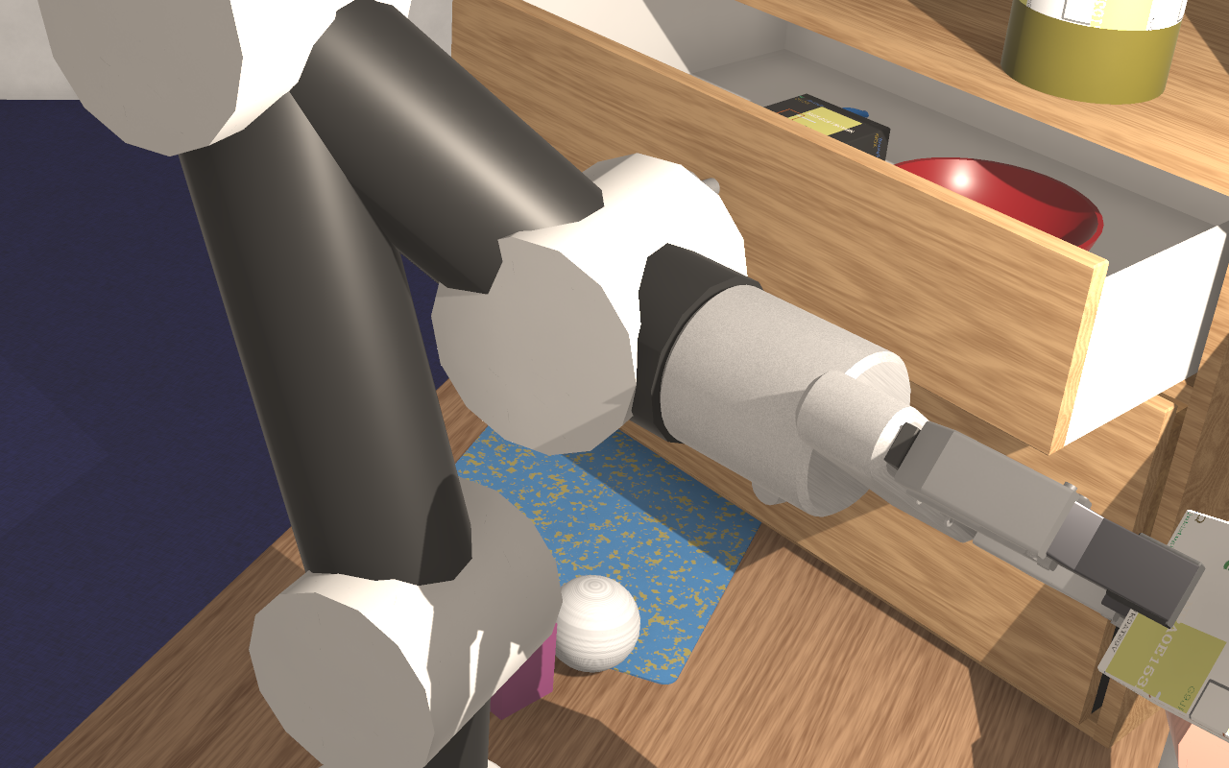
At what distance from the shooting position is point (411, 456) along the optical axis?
0.720 meters

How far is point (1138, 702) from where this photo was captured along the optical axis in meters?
0.982

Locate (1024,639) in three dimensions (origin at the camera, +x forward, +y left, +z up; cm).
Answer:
(98.8, -23.9, -14.9)

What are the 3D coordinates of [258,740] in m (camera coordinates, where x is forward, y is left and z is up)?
(0.940, 0.197, -0.197)

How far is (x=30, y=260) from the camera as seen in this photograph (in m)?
2.767

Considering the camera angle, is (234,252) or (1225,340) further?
(1225,340)

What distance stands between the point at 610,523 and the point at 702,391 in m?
0.480

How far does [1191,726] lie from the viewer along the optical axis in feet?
2.434

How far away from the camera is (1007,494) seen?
0.561 meters

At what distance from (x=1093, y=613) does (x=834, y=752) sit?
0.164 meters

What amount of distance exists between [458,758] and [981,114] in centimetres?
59.2

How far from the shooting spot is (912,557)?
1.037m

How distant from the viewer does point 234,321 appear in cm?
70.1

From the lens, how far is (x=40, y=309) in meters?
2.632

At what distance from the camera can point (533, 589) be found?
779mm

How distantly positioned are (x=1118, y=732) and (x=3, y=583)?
1.490 m

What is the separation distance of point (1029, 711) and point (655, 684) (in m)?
0.222

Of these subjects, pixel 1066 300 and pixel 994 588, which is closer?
pixel 1066 300

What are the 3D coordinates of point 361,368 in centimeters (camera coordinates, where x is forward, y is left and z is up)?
(69.7, 10.4, 0.7)

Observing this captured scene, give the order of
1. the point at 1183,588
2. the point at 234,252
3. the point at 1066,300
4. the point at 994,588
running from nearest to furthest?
the point at 1183,588
the point at 234,252
the point at 1066,300
the point at 994,588

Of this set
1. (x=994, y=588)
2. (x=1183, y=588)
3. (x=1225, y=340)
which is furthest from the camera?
(x=994, y=588)

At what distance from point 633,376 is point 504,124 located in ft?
0.381
